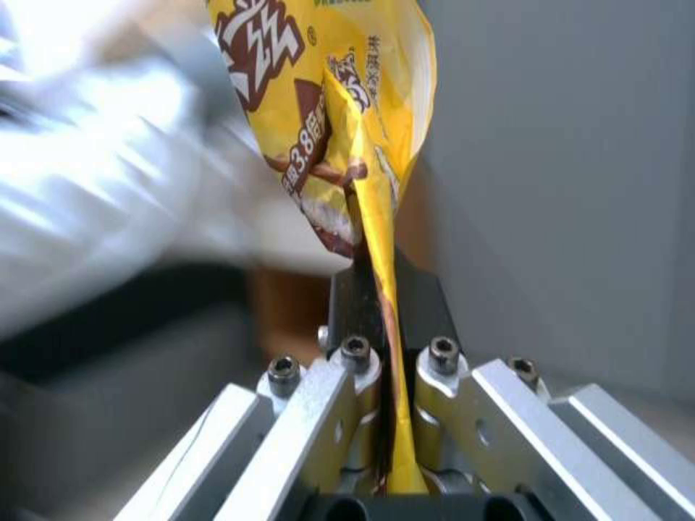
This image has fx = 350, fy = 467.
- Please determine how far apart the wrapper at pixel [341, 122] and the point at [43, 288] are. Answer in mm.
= 661
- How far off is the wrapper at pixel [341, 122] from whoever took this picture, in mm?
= 151
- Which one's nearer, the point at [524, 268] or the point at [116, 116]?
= point at [116, 116]
